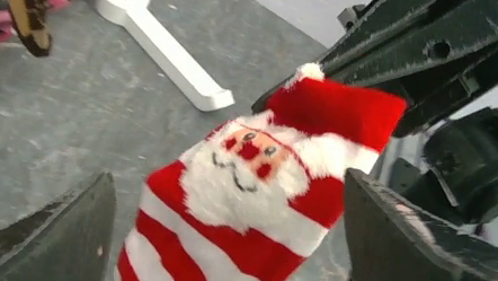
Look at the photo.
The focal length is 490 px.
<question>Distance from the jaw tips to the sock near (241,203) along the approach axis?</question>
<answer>0.019 meters</answer>
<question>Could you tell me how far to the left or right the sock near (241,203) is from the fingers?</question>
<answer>Right: 0.005 meters</answer>
